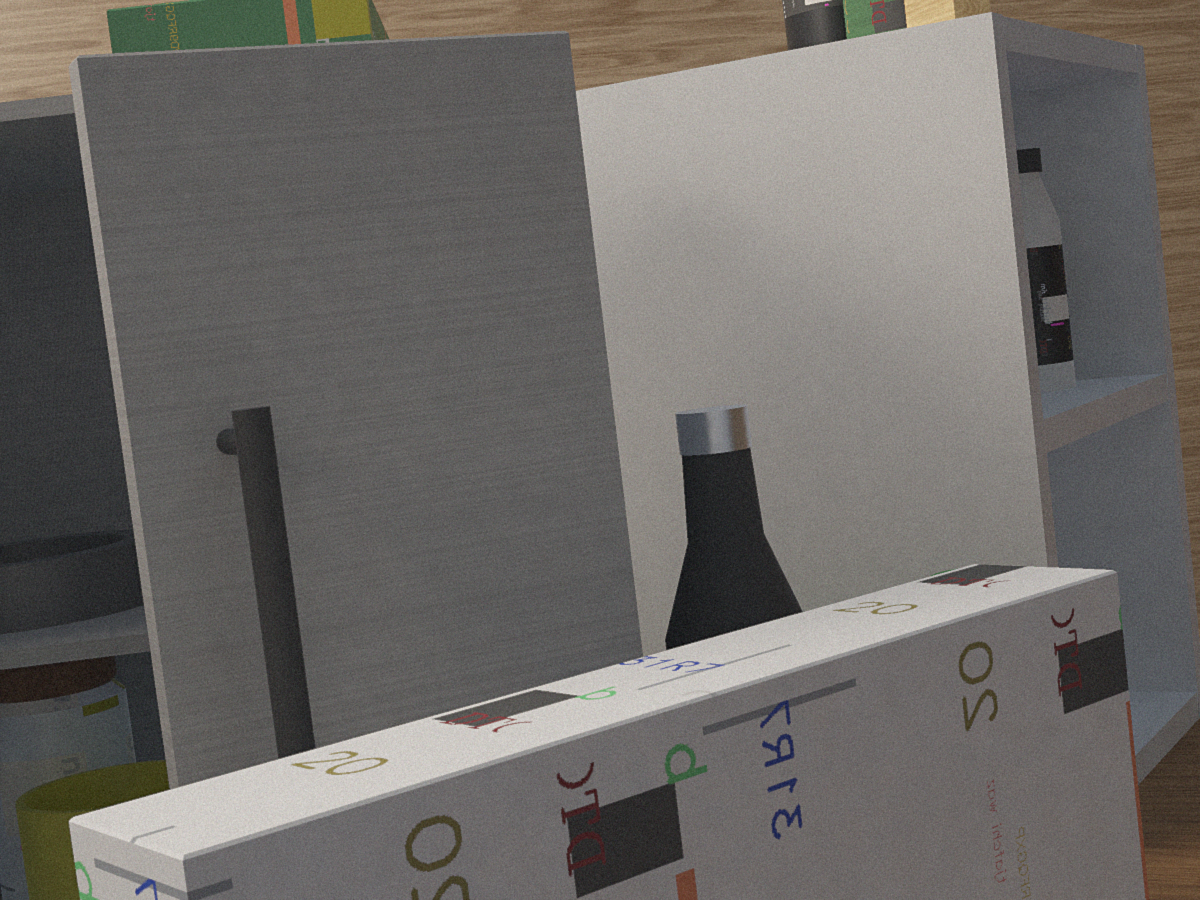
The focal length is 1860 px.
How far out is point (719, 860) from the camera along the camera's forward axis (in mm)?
433

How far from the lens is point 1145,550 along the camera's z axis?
42.57 inches

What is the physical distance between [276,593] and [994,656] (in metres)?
0.201

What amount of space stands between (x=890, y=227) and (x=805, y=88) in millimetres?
79

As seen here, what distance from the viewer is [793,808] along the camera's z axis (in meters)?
0.449

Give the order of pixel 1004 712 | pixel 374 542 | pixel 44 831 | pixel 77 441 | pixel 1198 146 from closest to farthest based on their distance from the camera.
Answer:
pixel 1004 712 → pixel 374 542 → pixel 44 831 → pixel 77 441 → pixel 1198 146

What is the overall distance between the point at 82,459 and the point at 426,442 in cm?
34.8

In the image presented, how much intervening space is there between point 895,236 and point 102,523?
1.304 feet

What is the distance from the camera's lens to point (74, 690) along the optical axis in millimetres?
779

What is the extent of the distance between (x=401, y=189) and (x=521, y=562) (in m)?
0.125

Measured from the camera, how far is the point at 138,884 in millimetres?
365

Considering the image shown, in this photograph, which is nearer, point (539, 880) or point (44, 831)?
point (539, 880)

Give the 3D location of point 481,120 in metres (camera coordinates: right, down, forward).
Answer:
(-0.038, -0.105, 0.591)

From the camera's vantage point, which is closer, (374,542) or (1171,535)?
(374,542)

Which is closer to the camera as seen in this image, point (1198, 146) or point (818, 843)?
point (818, 843)

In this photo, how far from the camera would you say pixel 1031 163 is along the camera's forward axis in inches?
40.35

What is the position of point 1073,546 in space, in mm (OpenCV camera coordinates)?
(281, 57, 1103)

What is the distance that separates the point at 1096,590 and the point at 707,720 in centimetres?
15.1

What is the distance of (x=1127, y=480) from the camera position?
3.548ft

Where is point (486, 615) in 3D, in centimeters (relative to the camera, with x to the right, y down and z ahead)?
(-3.6, 5.3, 59.5)

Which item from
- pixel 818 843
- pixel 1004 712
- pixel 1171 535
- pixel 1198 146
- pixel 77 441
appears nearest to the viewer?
pixel 818 843

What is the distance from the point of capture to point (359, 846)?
37.2cm

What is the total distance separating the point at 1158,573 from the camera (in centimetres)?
107.9
